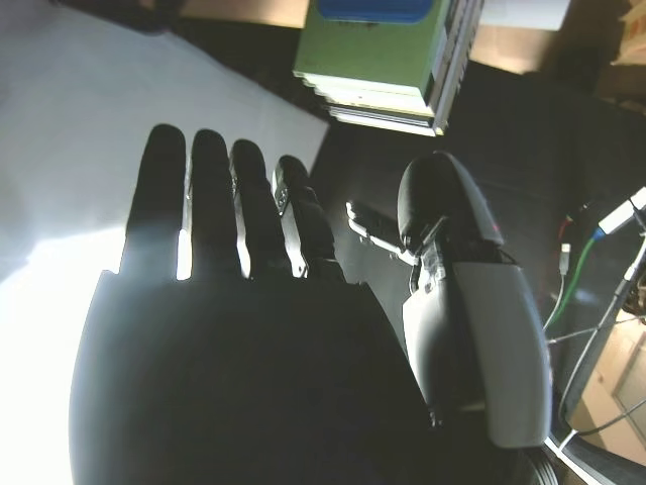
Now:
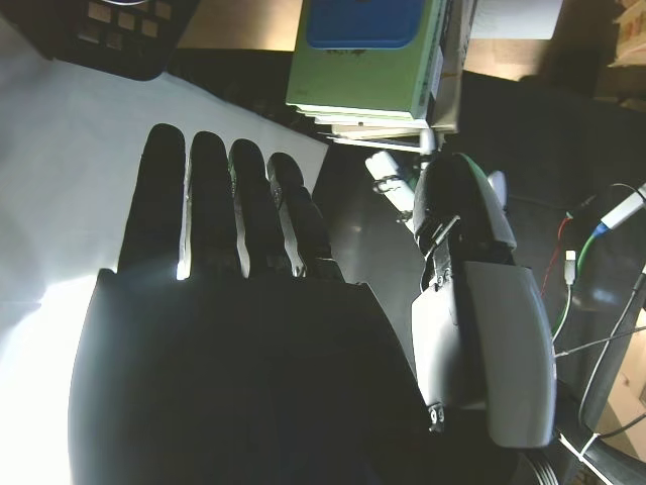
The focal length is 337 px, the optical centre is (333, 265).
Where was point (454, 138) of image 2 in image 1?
[454, 127]
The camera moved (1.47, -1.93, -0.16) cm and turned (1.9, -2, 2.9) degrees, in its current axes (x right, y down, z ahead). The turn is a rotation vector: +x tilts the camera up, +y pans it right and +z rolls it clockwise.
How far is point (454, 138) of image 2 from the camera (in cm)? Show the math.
Same point in image 1: (454, 127)
Lens distortion: small
Without the rotation = (454, 127) rotated by (-1.9, 2, -2.9) degrees = (459, 132)
Shift in y = 132 − 138 = -6 px, too small to triangulate
Depth ≈ 103.4 cm
